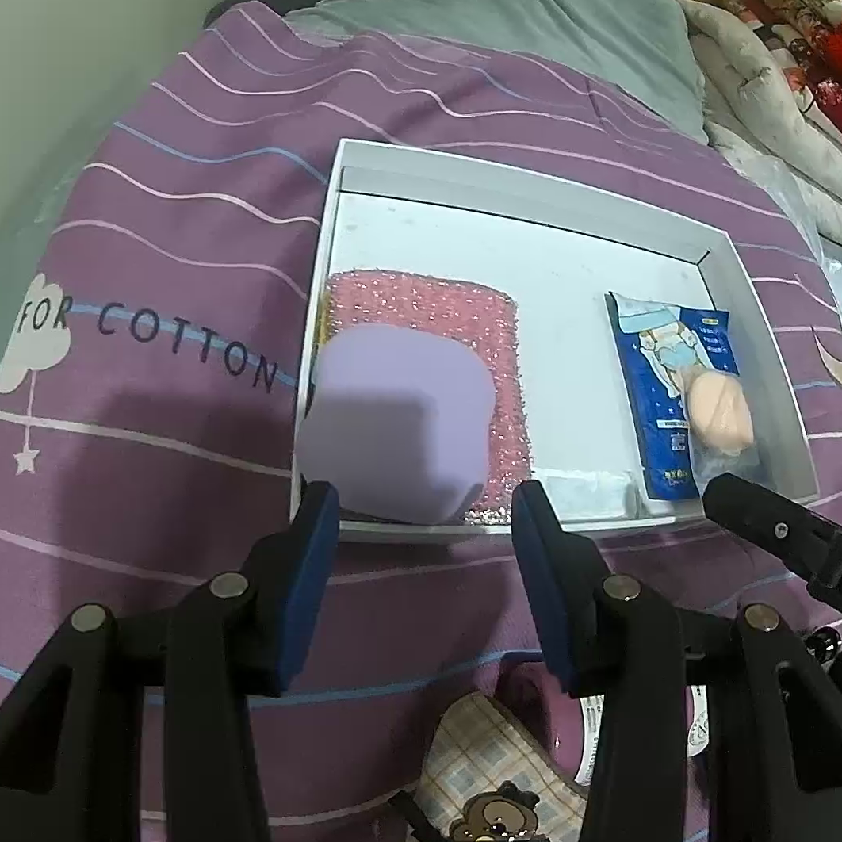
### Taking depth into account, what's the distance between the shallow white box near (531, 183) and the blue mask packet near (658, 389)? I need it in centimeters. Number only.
13.5

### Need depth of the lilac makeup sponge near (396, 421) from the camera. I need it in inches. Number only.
5.8

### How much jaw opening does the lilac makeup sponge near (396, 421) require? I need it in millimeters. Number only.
59

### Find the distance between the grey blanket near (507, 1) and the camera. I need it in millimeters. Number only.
485

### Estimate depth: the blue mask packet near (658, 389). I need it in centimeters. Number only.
24.0

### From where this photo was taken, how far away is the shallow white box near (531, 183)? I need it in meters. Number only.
0.258

